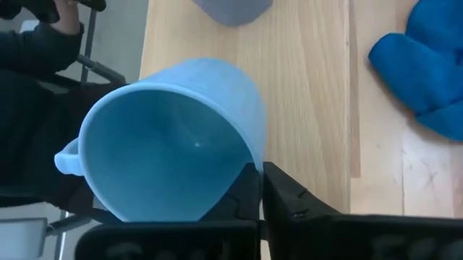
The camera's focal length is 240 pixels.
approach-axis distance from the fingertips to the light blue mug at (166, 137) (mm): 57
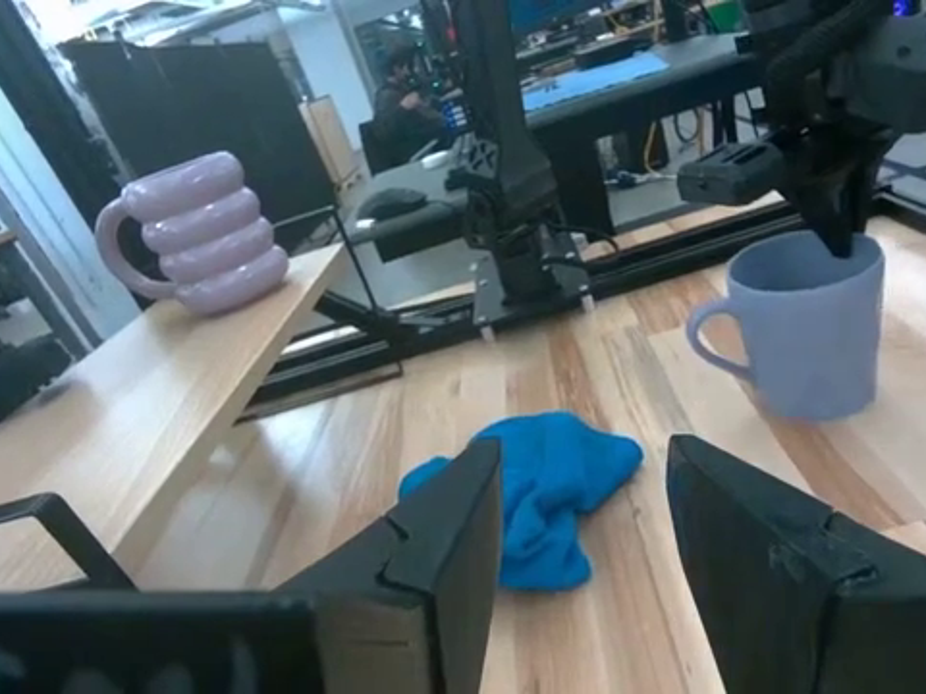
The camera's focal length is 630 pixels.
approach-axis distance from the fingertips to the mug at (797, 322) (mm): 235
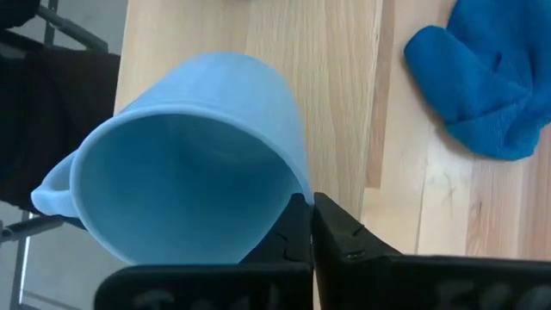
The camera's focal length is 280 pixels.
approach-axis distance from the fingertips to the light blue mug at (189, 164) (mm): 58
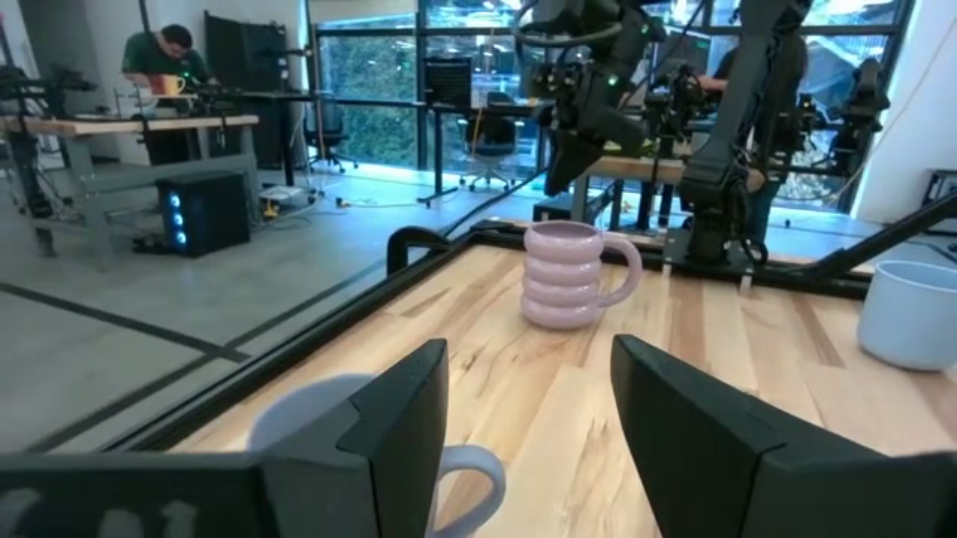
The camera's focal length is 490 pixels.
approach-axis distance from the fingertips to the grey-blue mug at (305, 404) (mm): 114
